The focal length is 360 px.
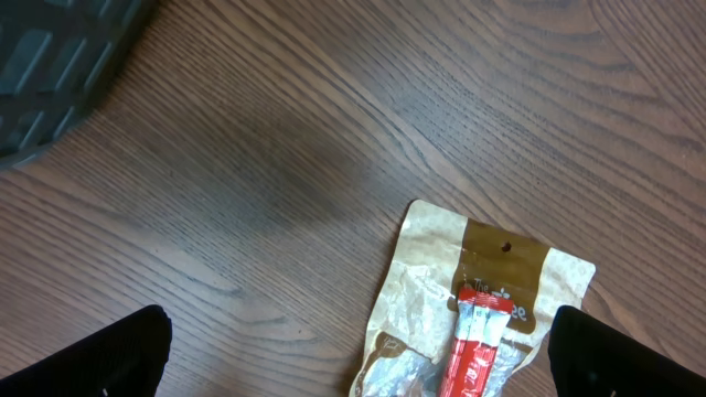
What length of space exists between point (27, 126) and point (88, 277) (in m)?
0.120

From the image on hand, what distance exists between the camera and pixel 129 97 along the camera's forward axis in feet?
0.706

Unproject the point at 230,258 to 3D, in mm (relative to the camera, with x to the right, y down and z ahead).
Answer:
(-86, 41, 248)

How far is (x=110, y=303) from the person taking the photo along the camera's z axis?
25.1cm

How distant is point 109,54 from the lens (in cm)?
19.1

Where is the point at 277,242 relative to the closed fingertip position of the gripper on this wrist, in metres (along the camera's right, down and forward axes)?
(-0.052, -0.005, 0.151)

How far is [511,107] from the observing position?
0.234 meters

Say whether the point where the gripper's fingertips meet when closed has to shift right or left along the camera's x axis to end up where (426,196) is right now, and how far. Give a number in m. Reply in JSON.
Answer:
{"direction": "right", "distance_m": 0.050}

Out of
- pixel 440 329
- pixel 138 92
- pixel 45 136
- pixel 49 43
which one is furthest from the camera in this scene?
pixel 440 329

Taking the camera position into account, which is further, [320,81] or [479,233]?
[479,233]

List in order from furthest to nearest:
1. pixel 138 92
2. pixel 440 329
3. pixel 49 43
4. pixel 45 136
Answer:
pixel 440 329
pixel 138 92
pixel 45 136
pixel 49 43

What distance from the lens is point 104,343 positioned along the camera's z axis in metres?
0.071

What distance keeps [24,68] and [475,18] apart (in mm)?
226

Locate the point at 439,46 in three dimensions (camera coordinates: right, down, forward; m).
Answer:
(0.053, -0.094, 0.220)

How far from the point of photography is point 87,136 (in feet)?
0.720

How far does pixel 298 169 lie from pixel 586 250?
8.68 inches

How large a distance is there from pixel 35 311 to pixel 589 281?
1.328 ft

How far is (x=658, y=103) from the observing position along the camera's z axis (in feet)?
0.790

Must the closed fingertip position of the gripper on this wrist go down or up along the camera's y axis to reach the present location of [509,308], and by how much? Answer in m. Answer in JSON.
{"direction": "down", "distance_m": 0.036}

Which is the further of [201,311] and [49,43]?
[201,311]

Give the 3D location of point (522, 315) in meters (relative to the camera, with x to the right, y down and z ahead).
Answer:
(0.117, 0.081, 0.249)

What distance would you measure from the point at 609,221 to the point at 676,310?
0.108m

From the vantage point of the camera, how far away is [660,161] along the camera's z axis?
9.92 inches

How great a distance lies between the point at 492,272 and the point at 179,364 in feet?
0.790

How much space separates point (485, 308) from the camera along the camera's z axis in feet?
0.752

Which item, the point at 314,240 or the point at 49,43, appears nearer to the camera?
the point at 49,43

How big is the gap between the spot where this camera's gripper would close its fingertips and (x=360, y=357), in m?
0.201
